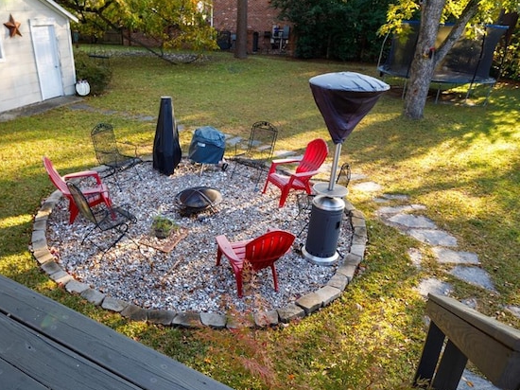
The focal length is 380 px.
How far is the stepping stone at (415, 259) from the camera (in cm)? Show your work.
Opposite edges: (413, 248), (419, 268)
Actual span: about 26.2 cm
Apparent span = sqrt((419 - 413)^2 + (268 - 248)^2) = 21 px
Distance = focal length * actual span / apparent span = 380 * 26.2 / 21 = 474.1 cm
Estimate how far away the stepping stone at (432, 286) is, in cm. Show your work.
Opposite edges: (417, 288), (451, 286)
Actual span: about 37.1 cm
Apparent span = sqrt((451 - 417)^2 + (288 - 286)^2) = 34 px
Distance = focal length * actual span / apparent span = 380 * 37.1 / 34 = 414.6 cm
